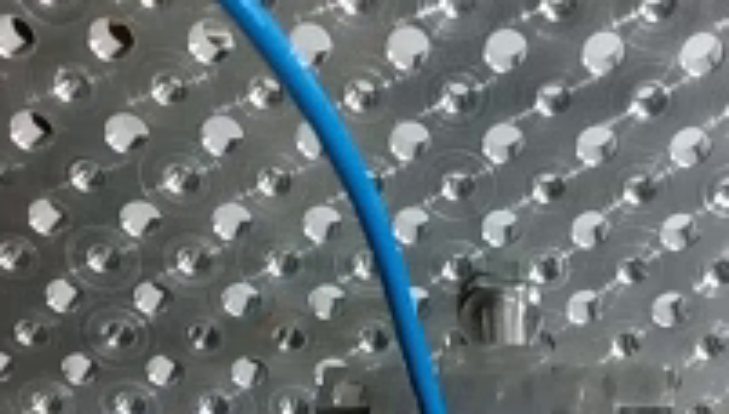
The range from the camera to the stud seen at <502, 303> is 0.24 metres.
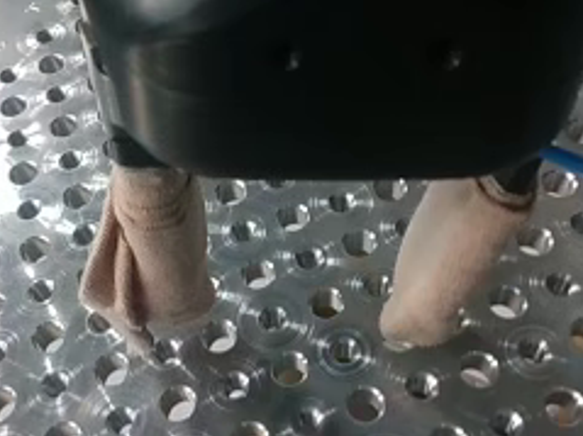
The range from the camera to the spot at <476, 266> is 0.14 metres.
